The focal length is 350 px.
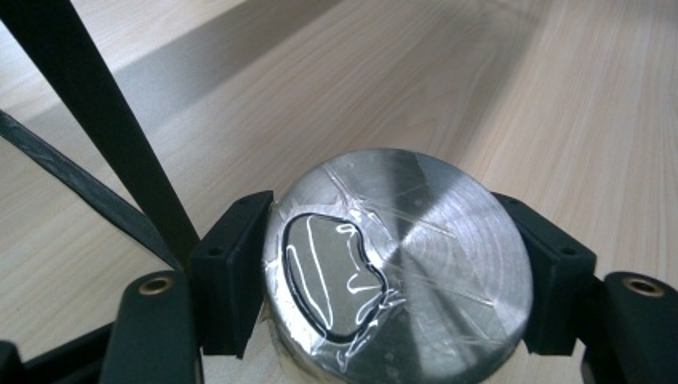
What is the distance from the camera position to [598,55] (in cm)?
33.0

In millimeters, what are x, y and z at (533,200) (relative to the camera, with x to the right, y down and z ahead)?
(124, 5, 220)

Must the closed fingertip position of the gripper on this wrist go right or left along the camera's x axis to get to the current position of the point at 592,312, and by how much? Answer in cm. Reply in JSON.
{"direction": "right", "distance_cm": 4.0}

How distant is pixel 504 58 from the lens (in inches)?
12.54

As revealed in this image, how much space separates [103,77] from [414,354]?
0.076 metres

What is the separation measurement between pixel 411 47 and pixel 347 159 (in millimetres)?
278

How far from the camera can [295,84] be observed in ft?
0.924

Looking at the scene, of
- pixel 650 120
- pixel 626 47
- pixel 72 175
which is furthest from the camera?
pixel 626 47

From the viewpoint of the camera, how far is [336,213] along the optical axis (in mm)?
77

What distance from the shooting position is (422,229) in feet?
0.246

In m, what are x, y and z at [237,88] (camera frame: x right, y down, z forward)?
(-0.081, -0.082, 0.274)

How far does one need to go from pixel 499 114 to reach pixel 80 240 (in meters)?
0.292

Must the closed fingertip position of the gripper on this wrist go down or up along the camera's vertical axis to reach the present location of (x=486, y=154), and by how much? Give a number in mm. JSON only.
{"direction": "up", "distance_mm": 34}

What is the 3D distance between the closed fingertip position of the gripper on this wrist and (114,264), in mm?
148

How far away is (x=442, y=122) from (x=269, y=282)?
0.223 meters

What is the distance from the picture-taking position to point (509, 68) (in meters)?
0.309

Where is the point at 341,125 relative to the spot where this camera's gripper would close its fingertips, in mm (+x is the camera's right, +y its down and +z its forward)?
(-8, -56, 140)

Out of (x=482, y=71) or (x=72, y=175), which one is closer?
(x=72, y=175)

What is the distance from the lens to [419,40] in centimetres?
33.1

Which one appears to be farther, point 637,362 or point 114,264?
point 114,264

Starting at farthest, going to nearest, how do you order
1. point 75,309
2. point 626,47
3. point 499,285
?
point 626,47
point 75,309
point 499,285

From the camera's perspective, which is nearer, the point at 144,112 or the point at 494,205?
the point at 494,205

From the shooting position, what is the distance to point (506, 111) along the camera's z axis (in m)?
0.273

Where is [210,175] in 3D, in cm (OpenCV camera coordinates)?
(-8.2, -1.1, 22.0)

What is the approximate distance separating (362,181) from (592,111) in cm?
28.7

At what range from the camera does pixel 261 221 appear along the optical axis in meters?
0.089
